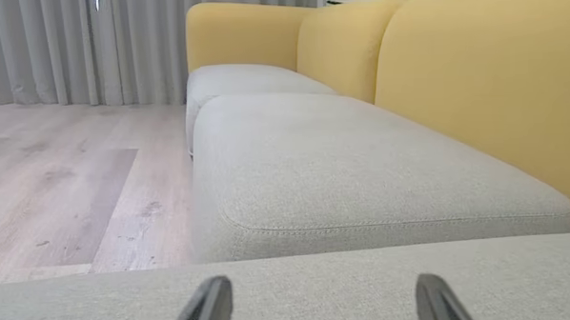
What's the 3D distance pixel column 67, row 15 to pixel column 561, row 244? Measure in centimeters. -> 352.4 cm.
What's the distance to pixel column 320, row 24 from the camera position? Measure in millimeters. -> 2294 mm.
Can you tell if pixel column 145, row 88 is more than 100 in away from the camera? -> Yes.
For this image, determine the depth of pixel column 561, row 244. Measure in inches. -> 16.6 in.
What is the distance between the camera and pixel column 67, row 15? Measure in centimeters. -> 335.4 cm.
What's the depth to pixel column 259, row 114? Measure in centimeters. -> 113.1 cm.
